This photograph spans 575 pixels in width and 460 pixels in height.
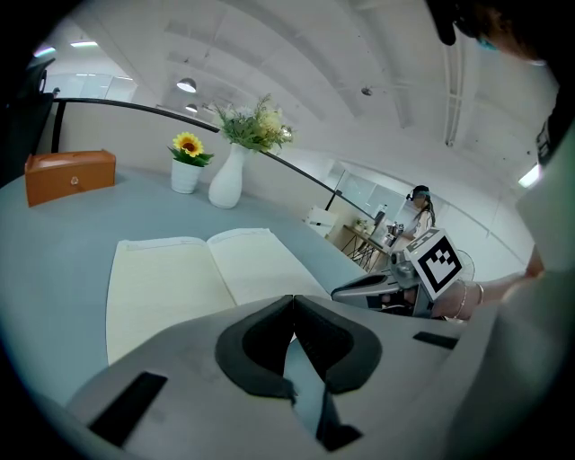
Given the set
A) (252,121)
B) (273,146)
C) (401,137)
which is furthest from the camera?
(401,137)

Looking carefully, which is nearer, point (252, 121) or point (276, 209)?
point (252, 121)

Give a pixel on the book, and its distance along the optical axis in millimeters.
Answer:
[198, 275], 155 millimeters

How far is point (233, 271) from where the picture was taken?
199 mm

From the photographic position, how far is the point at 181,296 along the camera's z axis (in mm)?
117

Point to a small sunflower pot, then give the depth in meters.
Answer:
(185, 168), 0.324 meters

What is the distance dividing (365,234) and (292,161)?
160.74 inches

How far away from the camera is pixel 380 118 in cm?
263.8

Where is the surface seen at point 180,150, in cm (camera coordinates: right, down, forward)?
(-31.1, -22.5, 29.1)

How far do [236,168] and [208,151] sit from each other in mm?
274

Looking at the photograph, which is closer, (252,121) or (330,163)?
(252,121)

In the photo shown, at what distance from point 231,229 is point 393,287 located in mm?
339

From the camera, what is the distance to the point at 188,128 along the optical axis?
0.399 metres

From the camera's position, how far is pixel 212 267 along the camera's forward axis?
181 mm

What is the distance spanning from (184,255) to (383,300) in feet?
0.940

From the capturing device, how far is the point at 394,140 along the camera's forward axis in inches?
98.79

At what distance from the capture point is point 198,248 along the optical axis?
196mm

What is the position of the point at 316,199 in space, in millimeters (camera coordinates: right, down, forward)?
(219, -240, 1072)

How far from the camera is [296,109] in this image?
364.5 cm
